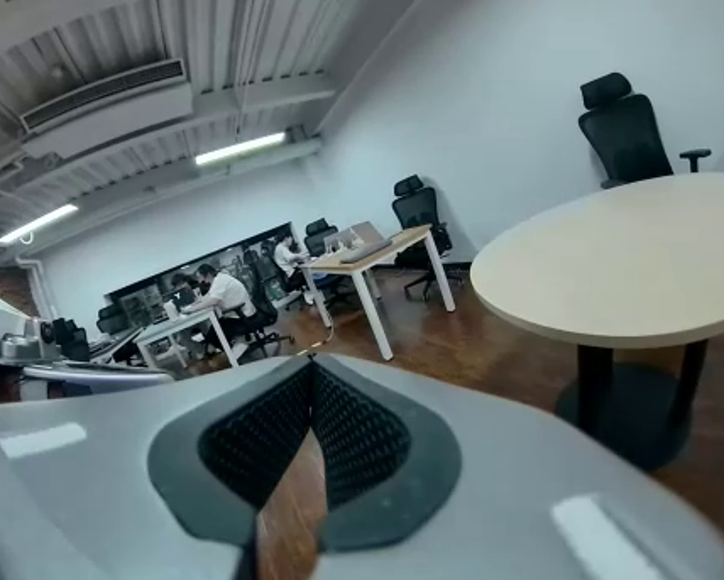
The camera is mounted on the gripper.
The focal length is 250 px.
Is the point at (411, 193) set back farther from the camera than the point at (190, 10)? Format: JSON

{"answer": true}

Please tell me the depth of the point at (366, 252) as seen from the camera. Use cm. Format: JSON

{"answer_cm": 158}

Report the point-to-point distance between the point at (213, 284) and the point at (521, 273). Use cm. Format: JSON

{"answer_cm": 221}

